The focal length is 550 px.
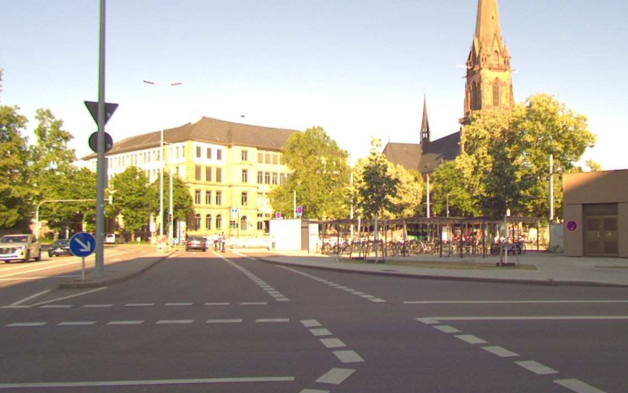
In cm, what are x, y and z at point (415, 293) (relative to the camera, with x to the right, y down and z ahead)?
(240, 220, 1269)

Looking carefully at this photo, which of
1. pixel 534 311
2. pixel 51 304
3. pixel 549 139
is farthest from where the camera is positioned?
pixel 549 139

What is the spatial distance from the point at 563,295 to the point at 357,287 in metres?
5.07

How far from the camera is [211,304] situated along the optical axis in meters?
10.7

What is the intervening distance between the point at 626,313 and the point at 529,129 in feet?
225

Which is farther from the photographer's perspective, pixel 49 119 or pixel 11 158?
pixel 49 119

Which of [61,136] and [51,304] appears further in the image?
[61,136]

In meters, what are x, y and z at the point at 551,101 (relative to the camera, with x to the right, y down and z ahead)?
(33.03, -12.85, 73.92)

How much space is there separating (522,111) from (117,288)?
70.5 m

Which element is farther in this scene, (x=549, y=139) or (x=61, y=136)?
(x=549, y=139)

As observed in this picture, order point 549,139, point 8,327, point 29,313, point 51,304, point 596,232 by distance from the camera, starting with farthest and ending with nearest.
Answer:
point 549,139, point 596,232, point 51,304, point 29,313, point 8,327

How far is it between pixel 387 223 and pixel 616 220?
14.6 meters

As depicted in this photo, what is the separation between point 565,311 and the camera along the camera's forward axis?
9.05 metres

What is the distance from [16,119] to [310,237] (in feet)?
125

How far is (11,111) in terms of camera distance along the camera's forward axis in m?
62.2

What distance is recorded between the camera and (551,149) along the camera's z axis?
71.6 m

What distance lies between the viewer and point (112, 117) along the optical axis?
15488 mm

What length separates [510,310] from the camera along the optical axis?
941cm

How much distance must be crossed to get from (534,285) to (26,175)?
62958 mm

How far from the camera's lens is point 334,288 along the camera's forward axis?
14038mm

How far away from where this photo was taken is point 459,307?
9.79 meters

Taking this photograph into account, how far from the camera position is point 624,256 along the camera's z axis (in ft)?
89.2

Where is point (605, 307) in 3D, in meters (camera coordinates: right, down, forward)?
(5.26, 1.93, 9.43)
